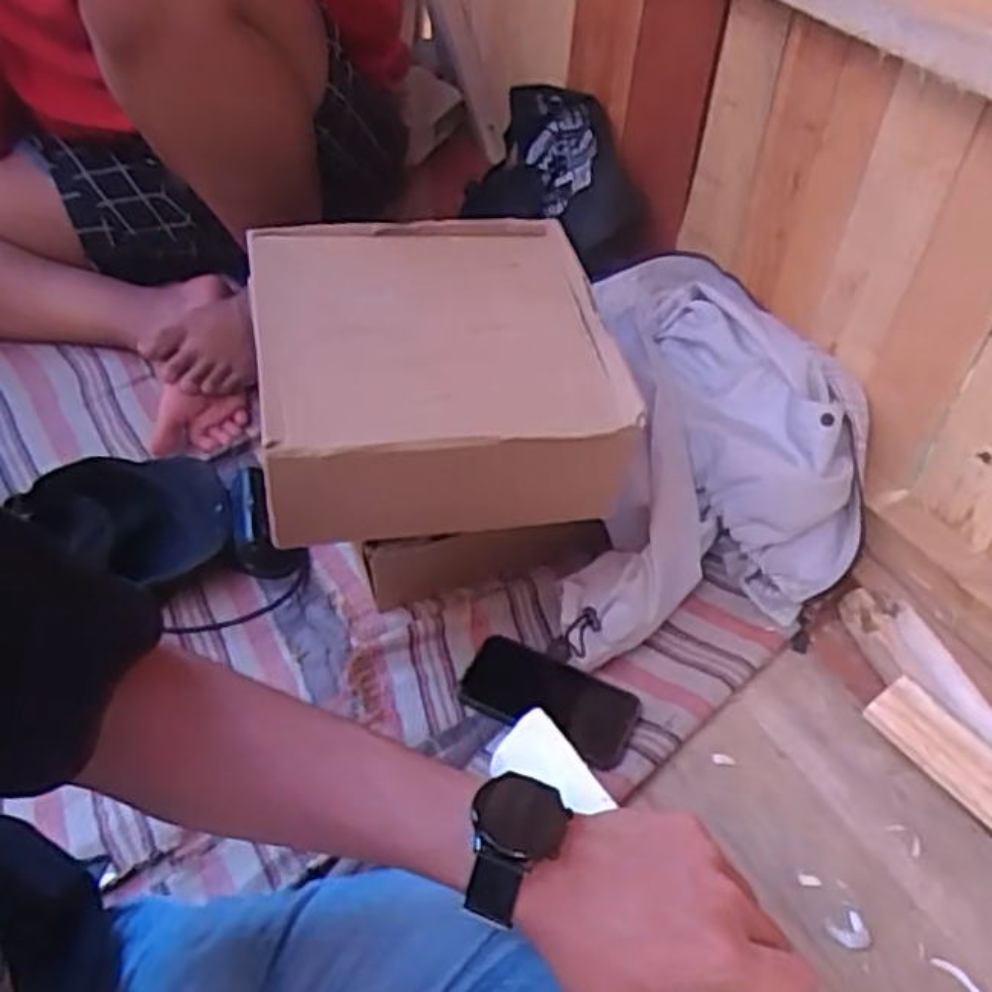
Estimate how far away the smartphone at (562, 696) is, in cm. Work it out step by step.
Edges: (472, 660), (630, 740)
True size parallel to the image plane ≈ 15.3 cm
Size in pixels = √((630 − 472)² + (740 − 660)²) = 177 px
Focal length ≈ 940 px
Depth = focal length × true size ÷ size in pixels = 940 × 15.3 ÷ 177 = 81.3 cm
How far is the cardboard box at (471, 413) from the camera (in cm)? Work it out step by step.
Edges: (260, 413), (645, 413)
True size parallel to the image plane ≈ 30.1 cm
Size in pixels = 645 − 260 = 385 px
Depth = focal length × true size ÷ size in pixels = 940 × 30.1 ÷ 385 = 73.5 cm
